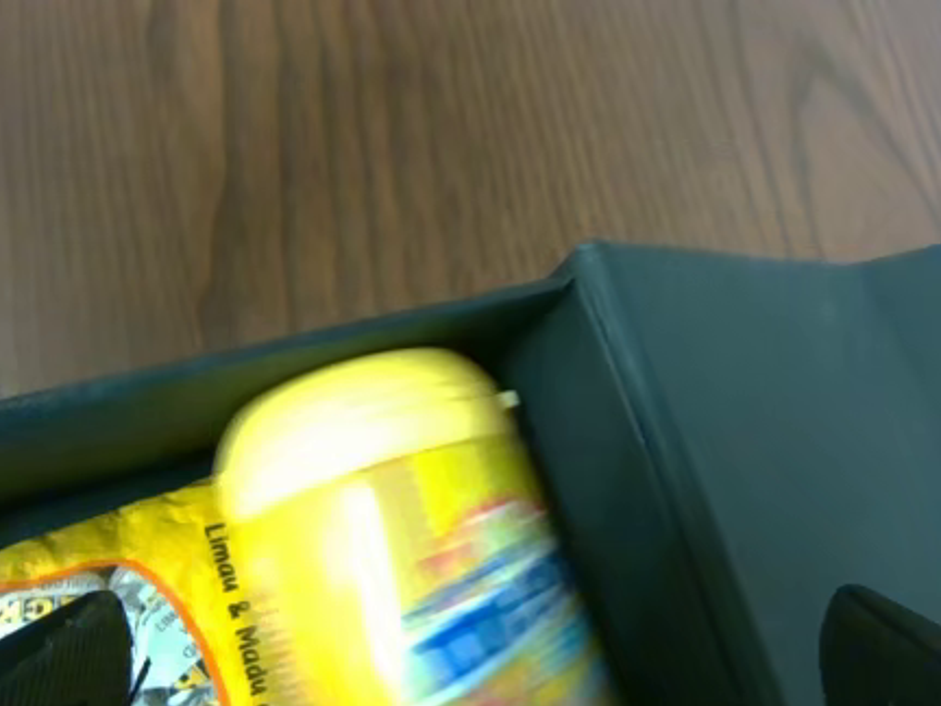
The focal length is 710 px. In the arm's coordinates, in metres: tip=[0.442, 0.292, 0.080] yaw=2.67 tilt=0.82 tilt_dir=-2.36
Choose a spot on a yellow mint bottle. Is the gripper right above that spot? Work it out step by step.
Yellow mint bottle: at (414, 676)
Going straight down, the gripper lands at: (426, 646)
Offset right in the picture ≈ -0.001 m
Offset up in the picture ≈ -0.005 m
Picture right, in the arm's axes = (cos(yaw), sin(yaw)) = (cos(2.67), sin(2.67)) = (-0.891, 0.454)
Picture up, in the arm's axes = (-sin(yaw), cos(yaw)) = (-0.454, -0.891)
Move = offset right × picture right + offset up × picture up = -0.001 × (-0.891, 0.454) + (-0.005) × (-0.454, -0.891) = (0.003, 0.004) m
Goal = tip + move = (0.442, 0.292) + (0.003, 0.004) = (0.445, 0.296) m
Distance to move = √(0.003² + 0.004²) = 0.005 m
Lined up (within 0.02 m)? 0.005 < 0.02, so yes
